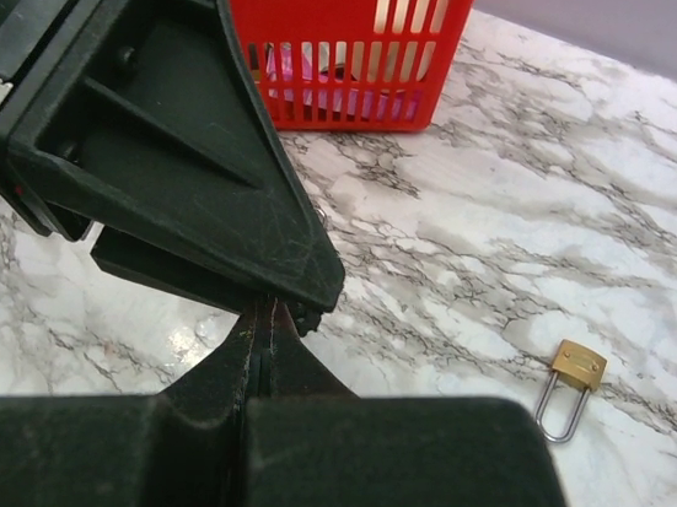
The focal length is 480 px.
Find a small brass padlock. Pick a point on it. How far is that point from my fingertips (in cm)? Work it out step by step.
Where the fingertips would meet: pixel (267, 315), depth ~ 14.9 cm
Small brass padlock: pixel (576, 365), depth ~ 32.4 cm
Ahead = object depth - fingertip depth = 32.4 - 14.9 = 17.5 cm
Right of the fingertips ~ 20.3 cm
Down from the fingertips ~ 5.7 cm
Total distance = sqrt(ahead**2 + right**2 + down**2) = sqrt(17.5**2 + 20.3**2 + 5.7**2) = 27.4 cm
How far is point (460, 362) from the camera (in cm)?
34.4
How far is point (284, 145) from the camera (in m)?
0.497
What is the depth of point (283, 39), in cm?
40.7
